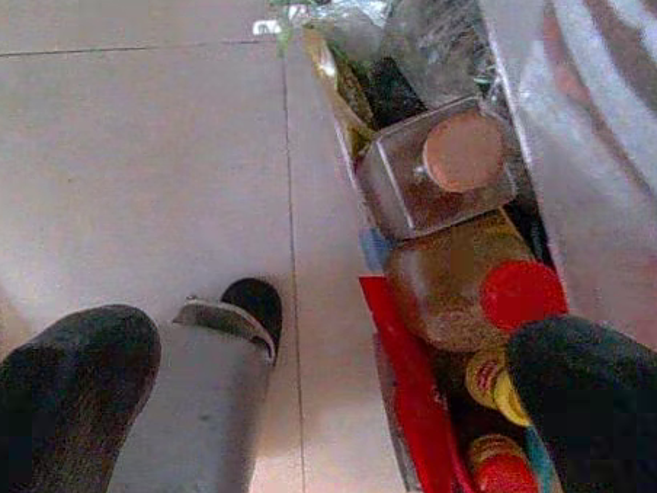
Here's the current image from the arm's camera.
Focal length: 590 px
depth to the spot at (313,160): 62.5 centimeters
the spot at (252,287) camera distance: 61.8 centimeters
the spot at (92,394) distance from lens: 7.5 centimeters
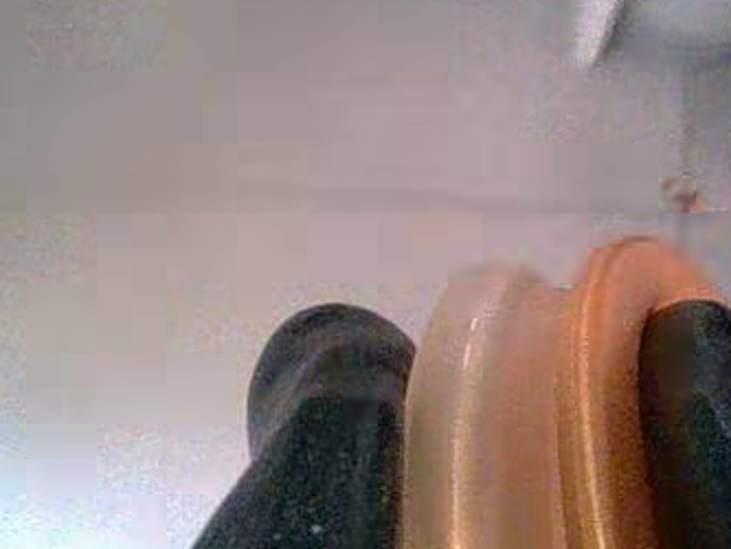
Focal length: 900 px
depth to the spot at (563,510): 7.3 centimeters
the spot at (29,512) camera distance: 69.9 centimeters
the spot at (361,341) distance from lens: 9.4 centimeters
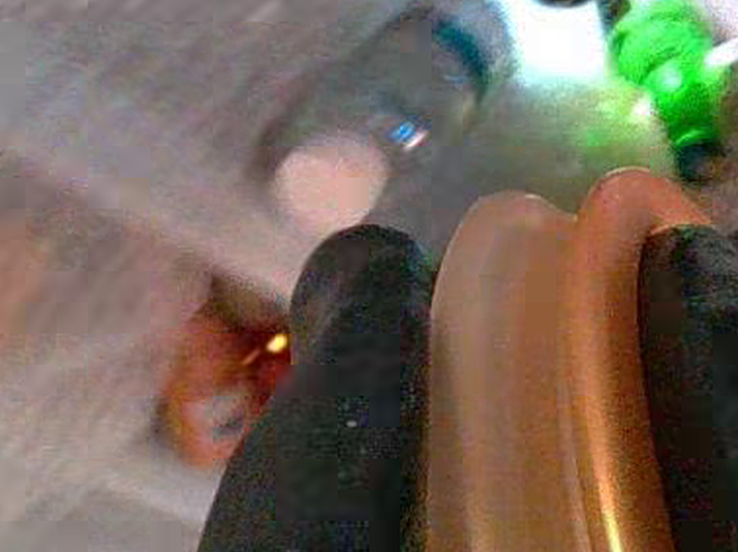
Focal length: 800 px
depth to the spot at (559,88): 48.8 centimeters
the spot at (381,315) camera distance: 7.9 centimeters
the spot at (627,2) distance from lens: 44.6 centimeters
